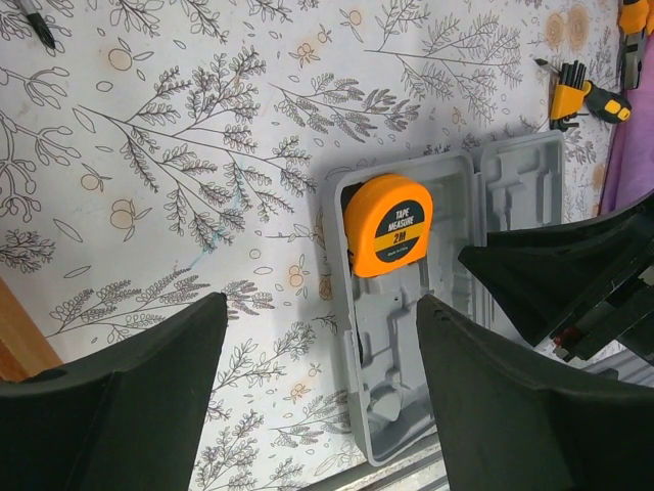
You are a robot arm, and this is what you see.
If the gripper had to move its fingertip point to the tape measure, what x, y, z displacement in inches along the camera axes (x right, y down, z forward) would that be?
(1.5, -1.6, 2.9)
